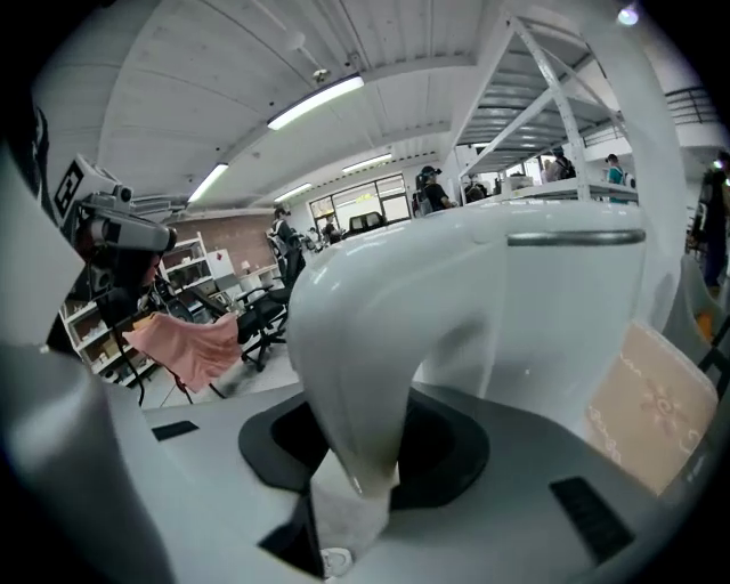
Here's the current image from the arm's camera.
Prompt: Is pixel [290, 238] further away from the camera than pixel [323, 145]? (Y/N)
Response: N

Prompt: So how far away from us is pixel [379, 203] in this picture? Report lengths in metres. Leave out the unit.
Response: 5.12

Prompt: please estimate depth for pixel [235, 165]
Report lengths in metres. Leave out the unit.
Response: 2.36

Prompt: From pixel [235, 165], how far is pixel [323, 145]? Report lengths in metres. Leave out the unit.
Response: 1.76

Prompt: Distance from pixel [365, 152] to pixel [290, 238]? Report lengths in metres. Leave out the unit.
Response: 2.97

